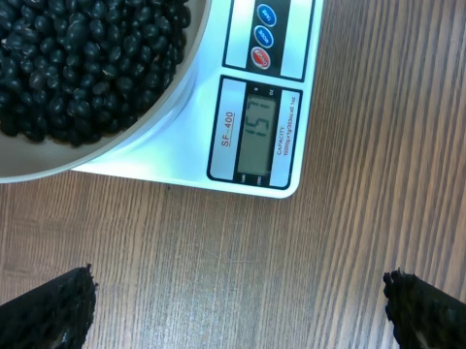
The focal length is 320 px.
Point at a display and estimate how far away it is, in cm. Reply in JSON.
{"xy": [254, 154], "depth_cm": 20.5}
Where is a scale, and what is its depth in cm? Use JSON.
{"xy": [229, 146], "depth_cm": 20.2}
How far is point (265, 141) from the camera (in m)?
0.205
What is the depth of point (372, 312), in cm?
22.5
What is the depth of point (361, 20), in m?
0.224
